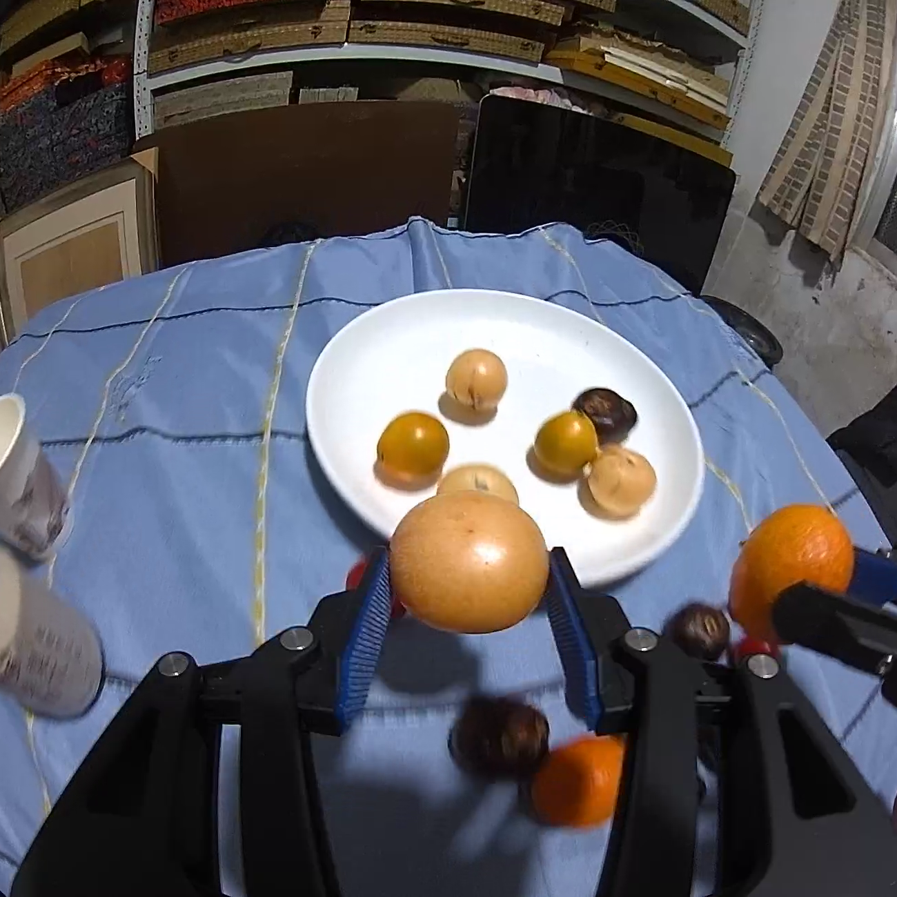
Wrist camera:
Tell me if the pale round fruit located at [470, 561] would slide into a 20 millimeters opening without touching the sides. True or false?
Answer: false
Can you tell me which is farther away, the pale round fruit located at [470, 561] or the white plate located at [405, 325]?
Answer: It would be the white plate.
What's the depth to the blue tablecloth located at [198, 428]?
Answer: Looks like 247 millimeters.
